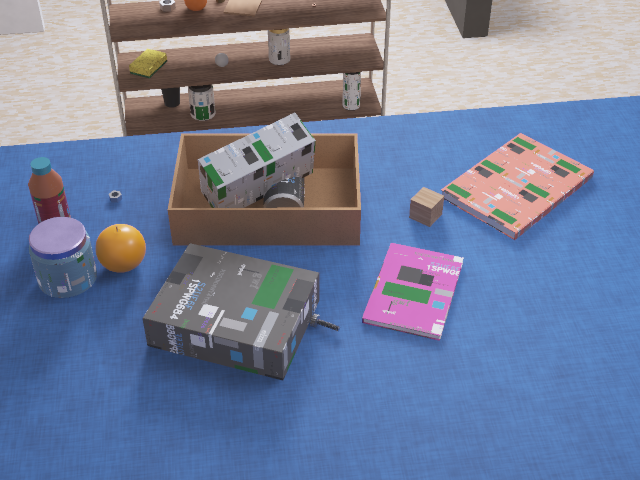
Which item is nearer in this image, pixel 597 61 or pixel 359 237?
pixel 359 237

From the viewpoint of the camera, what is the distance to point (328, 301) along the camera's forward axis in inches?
56.87

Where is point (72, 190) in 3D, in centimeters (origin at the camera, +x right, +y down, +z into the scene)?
(-42.3, -8.5, 164.0)

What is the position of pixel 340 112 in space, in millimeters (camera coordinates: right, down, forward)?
(62, -383, 2883)

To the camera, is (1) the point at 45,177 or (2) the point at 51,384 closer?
(2) the point at 51,384

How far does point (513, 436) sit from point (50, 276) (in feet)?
2.296

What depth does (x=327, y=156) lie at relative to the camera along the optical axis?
1660 millimetres

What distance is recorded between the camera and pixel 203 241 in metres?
1.530

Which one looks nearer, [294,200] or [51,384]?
[51,384]

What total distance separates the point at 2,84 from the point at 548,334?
9.069ft

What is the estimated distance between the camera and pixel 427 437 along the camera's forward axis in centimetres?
126.1

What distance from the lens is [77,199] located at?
5.322 ft

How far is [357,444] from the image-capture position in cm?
125.3

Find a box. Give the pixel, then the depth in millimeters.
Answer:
(256, 163), 1479 millimeters

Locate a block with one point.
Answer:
(426,206)

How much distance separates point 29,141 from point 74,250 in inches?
81.20

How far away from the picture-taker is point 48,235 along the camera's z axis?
1.414 m

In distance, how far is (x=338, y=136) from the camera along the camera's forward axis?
163.2cm

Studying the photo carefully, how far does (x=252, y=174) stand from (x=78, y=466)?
0.507 metres
